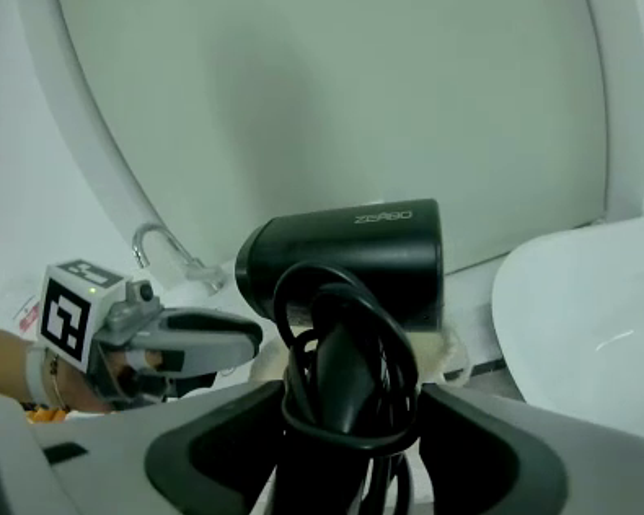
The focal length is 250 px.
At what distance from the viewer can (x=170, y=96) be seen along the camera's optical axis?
23.87 inches

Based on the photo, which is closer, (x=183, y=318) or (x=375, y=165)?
(x=183, y=318)

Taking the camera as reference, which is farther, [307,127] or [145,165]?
[145,165]

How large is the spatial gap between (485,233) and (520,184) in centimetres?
19.4

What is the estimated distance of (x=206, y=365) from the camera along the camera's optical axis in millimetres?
188

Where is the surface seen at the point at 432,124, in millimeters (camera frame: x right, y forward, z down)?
(280, 559, -352)

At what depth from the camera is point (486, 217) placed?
664 mm

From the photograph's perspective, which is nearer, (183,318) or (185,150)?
(183,318)

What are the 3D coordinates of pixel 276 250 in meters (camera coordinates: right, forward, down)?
(-0.026, 0.138, -0.004)

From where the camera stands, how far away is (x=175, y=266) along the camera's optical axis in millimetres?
860

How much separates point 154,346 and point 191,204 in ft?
2.385

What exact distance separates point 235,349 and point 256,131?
2.031 feet

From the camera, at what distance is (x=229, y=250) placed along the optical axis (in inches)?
34.08

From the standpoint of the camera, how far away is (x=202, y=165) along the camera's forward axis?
27.95 inches

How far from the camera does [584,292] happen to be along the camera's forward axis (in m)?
0.402

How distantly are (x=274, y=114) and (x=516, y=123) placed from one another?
66.1 centimetres

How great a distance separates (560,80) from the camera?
40.6cm
